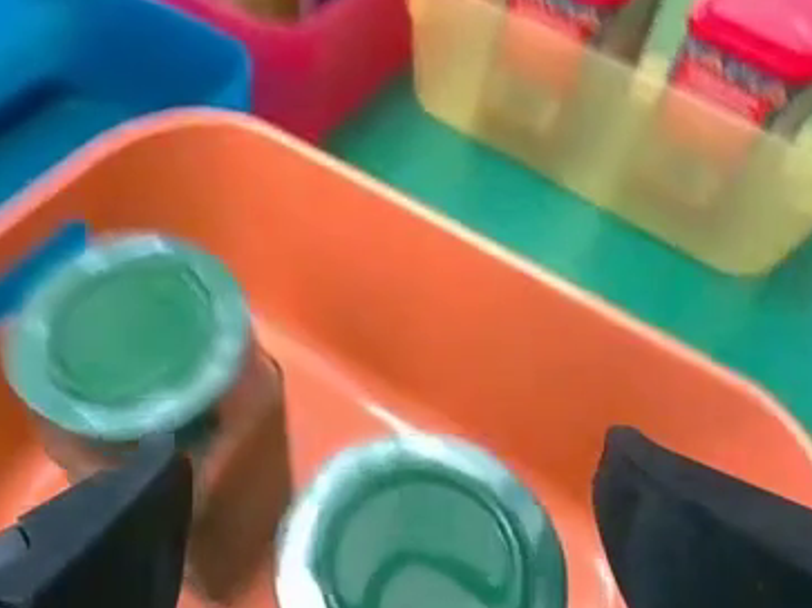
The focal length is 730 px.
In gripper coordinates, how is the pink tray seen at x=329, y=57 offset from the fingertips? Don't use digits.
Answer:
Left one centimetre, up six centimetres, forward twenty-one centimetres
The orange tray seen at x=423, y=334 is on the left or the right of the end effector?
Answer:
Right
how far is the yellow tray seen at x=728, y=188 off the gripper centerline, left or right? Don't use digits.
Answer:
Right thirteen centimetres
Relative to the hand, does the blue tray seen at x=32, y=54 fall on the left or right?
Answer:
Left
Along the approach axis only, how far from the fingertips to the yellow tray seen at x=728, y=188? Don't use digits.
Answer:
Sixteen centimetres
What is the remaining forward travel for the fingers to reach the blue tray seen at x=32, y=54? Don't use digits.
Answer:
Twenty-three centimetres
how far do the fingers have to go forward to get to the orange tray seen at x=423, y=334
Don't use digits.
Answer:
Eleven centimetres
